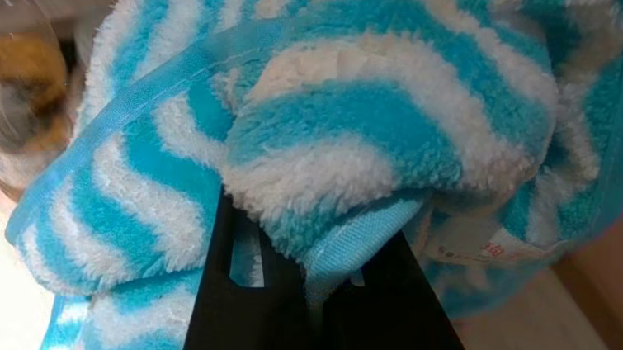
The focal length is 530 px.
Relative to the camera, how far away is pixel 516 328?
14.72 inches

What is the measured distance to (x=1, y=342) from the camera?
363mm

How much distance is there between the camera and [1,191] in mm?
411

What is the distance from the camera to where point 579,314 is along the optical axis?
1.065ft

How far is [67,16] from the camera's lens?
49.9 centimetres

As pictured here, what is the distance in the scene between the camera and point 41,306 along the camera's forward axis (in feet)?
1.25

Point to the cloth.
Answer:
(375,95)
